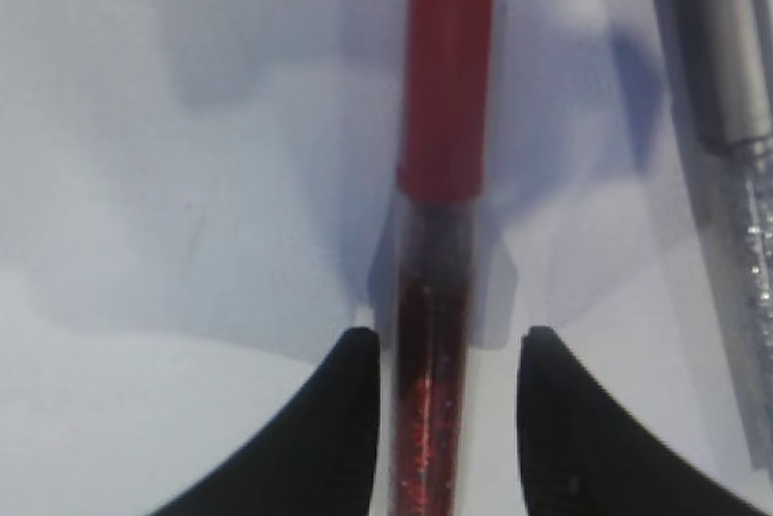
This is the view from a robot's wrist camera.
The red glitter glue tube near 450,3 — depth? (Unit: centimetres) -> 9.2 centimetres.
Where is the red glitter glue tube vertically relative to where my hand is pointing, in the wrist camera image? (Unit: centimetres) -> Up 6.5 centimetres.
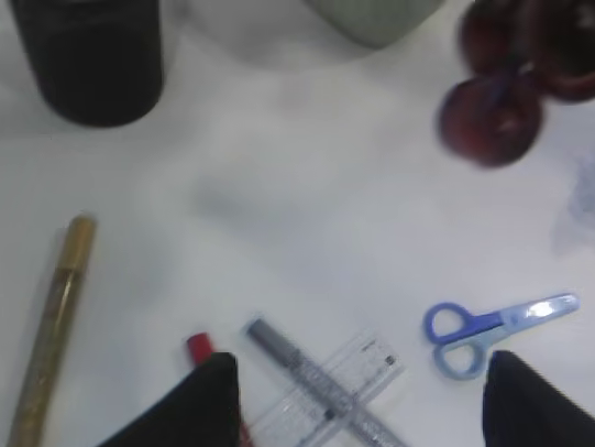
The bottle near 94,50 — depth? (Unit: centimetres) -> 30.3 centimetres.
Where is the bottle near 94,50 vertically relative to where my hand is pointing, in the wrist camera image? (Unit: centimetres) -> Up 6.6 centimetres.
